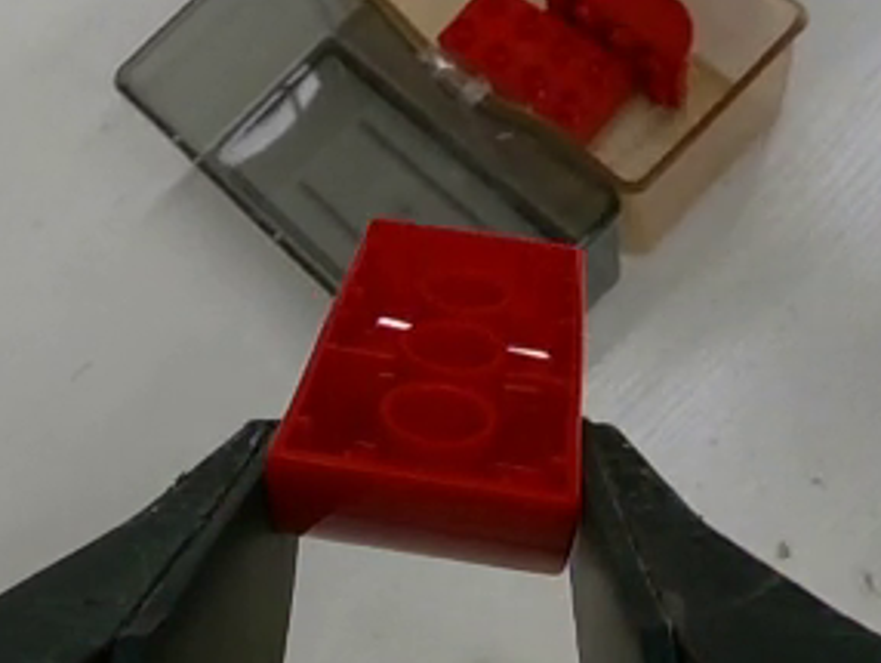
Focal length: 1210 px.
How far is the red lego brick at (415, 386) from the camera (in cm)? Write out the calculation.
True size ≈ 3.2 cm
Edge pixels: (306, 371), (580, 410)
Apparent size = √((580 - 306)² + (410 - 371)²) = 277 px
Depth = focal length · true size / apparent size = 1210 · 3.2 / 277 = 14.0 cm
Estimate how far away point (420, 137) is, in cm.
44.1
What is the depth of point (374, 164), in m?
0.441
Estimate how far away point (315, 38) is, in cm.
45.3
